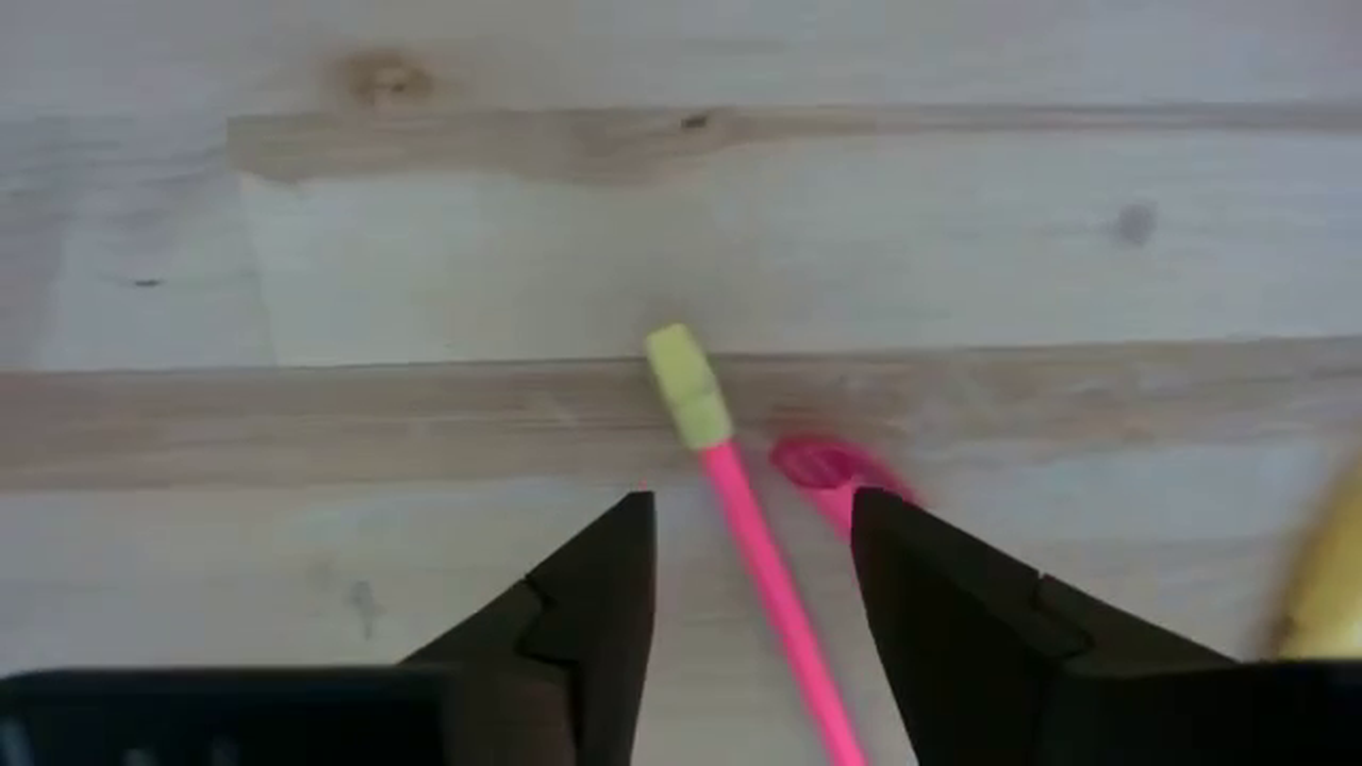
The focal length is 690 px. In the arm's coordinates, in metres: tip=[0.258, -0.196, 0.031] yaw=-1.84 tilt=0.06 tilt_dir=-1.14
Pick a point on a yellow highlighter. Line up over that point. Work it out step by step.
Yellow highlighter: at (1326, 592)
Spot straight below the gripper: (731, 439)
Offset right in the picture ≈ 0.137 m
Offset up in the picture ≈ -0.040 m
Picture right, in the arm's axes = (cos(yaw), sin(yaw)) = (cos(-1.84), sin(-1.84)) = (-0.266, -0.964)
Picture up, in the arm's axes = (-sin(yaw), cos(yaw)) = (0.964, -0.266)
Move = offset right · picture right + offset up · picture up = 0.137 · (-0.266, -0.964) + (-0.040) · (0.964, -0.266) = (-0.075, -0.121) m
Goal = tip + move = (0.258, -0.196) + (-0.075, -0.121) = (0.183, -0.317) m
Distance to move = √((-0.075)² + (-0.121)²) = 0.142 m
Already lined up (within 0.02 m)? 0.142 ≥ 0.02, so no
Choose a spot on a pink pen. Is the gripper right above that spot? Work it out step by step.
Pink pen: at (684, 373)
Spot straight below the gripper: (731, 439)
Offset right in the picture ≈ -0.010 m
Offset up in the picture ≈ 0.014 m
Picture right, in the arm's axes = (cos(yaw), sin(yaw)) = (cos(-1.84), sin(-1.84)) = (-0.266, -0.964)
Picture up, in the arm's axes = (-sin(yaw), cos(yaw)) = (0.964, -0.266)
Move = offset right · picture right + offset up · picture up = -0.010 · (-0.266, -0.964) + 0.014 · (0.964, -0.266) = (0.016, 0.006) m
Goal = tip + move = (0.258, -0.196) + (0.016, 0.006) = (0.274, -0.190) m
Distance to move = √(0.016² + 0.006²) = 0.017 m
Lined up (within 0.02 m)? 0.017 < 0.02, so yes
